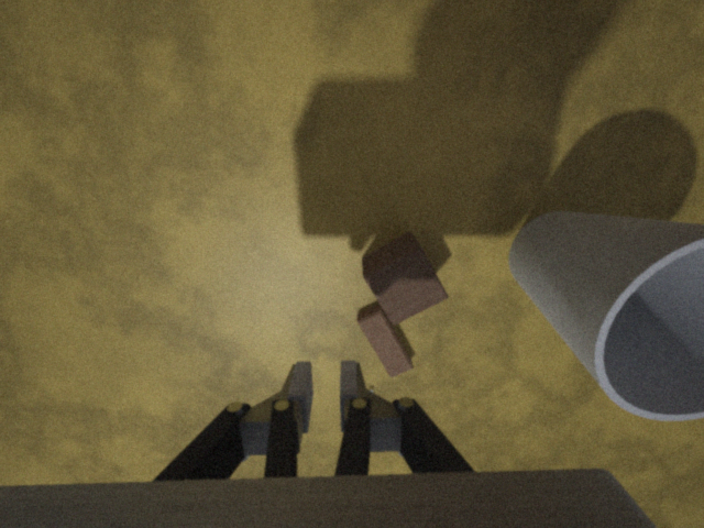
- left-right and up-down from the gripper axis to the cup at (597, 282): 10 cm right, 4 cm up
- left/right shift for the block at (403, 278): 4 cm right
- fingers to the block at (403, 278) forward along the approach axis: 5 cm
